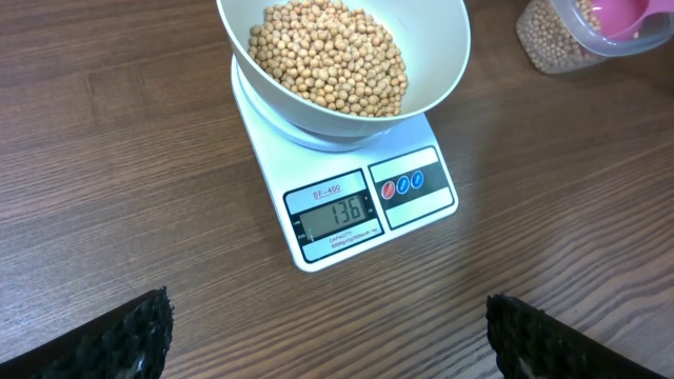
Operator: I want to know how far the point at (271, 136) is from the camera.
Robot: Close to 26 cm.
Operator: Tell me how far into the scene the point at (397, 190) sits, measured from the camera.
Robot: Approximately 28 cm.
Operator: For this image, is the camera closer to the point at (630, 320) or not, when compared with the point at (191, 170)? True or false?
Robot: False
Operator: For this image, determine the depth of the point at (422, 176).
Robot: Roughly 29 cm.
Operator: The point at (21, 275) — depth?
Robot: Maybe 22 cm.
